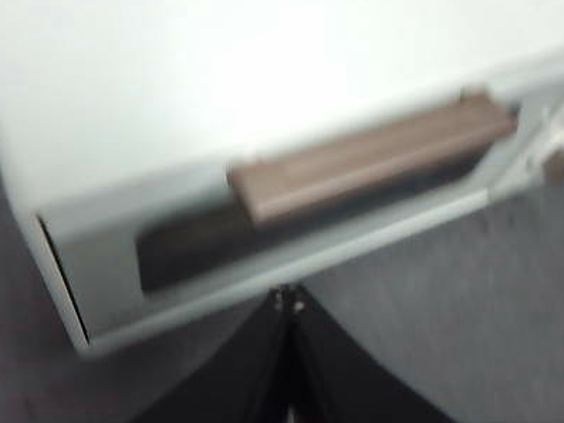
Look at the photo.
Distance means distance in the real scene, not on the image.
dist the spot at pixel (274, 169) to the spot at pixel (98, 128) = 3 inches.
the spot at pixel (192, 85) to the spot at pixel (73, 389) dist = 9 inches.
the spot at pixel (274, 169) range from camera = 11 inches.
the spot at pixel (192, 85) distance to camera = 11 inches.
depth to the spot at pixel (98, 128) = 10 inches.
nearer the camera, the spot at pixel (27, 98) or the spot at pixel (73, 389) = The spot at pixel (27, 98).
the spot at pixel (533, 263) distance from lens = 19 inches.
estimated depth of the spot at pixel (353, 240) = 17 inches.
